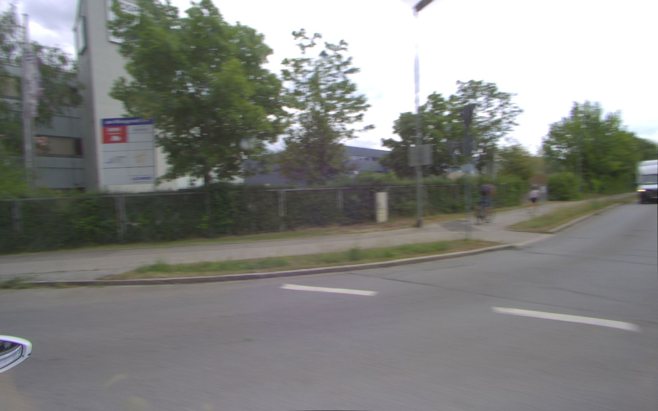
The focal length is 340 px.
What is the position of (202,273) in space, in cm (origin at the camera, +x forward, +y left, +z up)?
(687, 259, -121)

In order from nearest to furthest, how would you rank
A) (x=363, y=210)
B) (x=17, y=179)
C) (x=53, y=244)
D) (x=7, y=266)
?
(x=7, y=266) < (x=53, y=244) < (x=17, y=179) < (x=363, y=210)

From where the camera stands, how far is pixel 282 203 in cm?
1436

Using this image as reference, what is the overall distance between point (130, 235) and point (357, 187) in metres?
9.77

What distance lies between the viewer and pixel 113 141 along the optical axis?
12.6 metres

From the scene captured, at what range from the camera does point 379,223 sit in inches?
646

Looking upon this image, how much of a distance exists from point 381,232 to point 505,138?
2357cm

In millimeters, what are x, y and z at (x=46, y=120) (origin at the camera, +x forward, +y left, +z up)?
(24600, 20711, 6419)

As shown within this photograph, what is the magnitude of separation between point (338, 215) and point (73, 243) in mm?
10209

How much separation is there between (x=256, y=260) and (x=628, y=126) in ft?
162

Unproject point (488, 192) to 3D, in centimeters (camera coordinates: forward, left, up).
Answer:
(1398, -661, 77)

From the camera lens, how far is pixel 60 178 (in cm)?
2953

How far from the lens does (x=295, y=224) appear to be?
14.7m

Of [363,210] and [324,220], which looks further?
[363,210]

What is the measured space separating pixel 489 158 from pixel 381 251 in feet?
68.3

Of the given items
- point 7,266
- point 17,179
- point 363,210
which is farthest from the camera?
point 363,210

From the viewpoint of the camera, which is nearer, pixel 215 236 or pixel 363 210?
pixel 215 236

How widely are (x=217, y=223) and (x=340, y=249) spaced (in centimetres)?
633

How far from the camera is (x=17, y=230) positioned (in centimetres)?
1115

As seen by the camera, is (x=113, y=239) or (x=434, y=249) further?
(x=113, y=239)

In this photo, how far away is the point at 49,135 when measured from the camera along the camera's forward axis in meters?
29.0

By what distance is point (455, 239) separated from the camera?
9.68 meters

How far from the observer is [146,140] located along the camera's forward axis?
12554 mm
